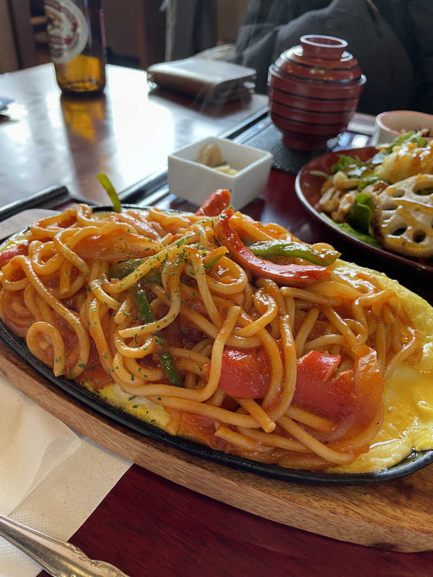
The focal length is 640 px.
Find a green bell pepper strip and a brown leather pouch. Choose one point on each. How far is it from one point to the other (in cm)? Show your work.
Green bell pepper strip: pixel (148, 316), depth ≈ 40.8 cm
Brown leather pouch: pixel (204, 78), depth ≈ 82.5 cm
Gap across the image ≈ 29.0 cm
Depth gap = 82.5 - 40.8 = 41.7 cm
Distance = √(gap across the image² + depth gap²) = √(29.0² + 41.7²) = 50.8 cm
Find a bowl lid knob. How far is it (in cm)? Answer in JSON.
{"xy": [322, 46], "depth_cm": 66.2}
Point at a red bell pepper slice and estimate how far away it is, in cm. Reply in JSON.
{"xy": [266, 266], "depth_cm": 42.8}
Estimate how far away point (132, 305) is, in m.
0.414
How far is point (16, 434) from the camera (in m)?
0.415
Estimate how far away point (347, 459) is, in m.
0.376
